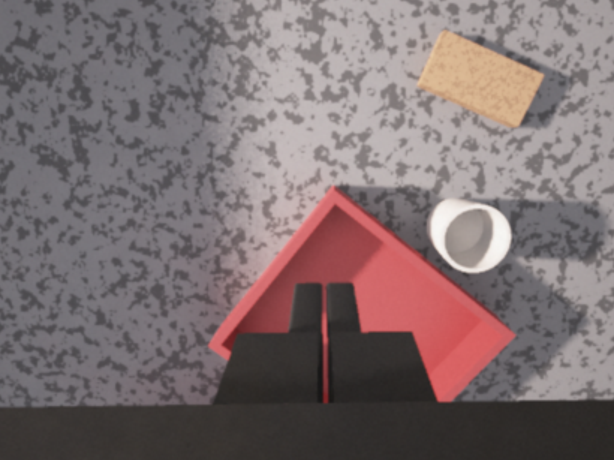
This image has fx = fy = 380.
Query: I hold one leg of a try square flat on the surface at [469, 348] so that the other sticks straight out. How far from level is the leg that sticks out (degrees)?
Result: 0
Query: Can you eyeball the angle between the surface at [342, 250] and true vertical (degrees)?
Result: 90
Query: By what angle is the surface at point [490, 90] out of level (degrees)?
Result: 0
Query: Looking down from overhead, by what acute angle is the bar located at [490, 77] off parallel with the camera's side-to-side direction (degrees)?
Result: 22
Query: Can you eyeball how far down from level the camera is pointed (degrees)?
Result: 77
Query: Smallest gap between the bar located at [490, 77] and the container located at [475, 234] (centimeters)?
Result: 5
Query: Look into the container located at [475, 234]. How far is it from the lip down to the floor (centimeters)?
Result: 3
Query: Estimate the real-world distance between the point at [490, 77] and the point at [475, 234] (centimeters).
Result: 9
